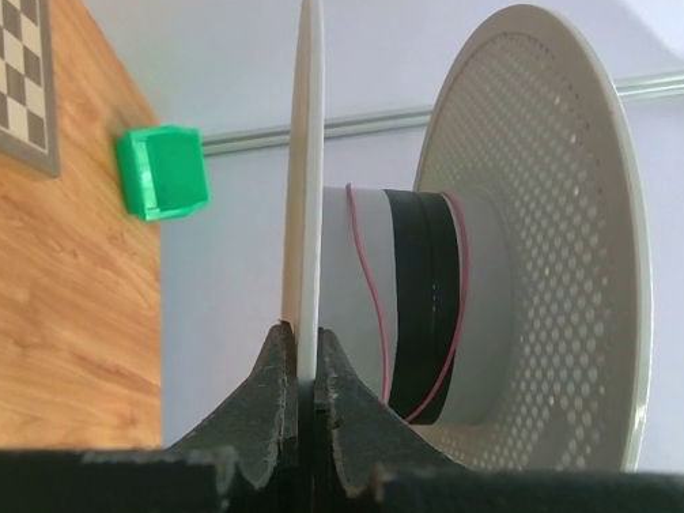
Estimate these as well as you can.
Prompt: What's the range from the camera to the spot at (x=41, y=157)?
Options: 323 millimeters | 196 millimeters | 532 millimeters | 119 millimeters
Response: 532 millimeters

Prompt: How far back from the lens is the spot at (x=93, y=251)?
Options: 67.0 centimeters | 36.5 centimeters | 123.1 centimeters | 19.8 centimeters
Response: 67.0 centimeters

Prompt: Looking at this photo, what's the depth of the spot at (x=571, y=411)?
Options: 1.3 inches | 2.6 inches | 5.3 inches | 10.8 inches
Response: 5.3 inches

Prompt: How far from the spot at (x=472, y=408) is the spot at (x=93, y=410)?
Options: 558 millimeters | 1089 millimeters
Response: 558 millimeters

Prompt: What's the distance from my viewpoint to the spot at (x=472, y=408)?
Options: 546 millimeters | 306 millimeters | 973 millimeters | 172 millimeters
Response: 172 millimeters

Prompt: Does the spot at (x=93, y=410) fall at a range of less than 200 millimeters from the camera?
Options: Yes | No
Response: No

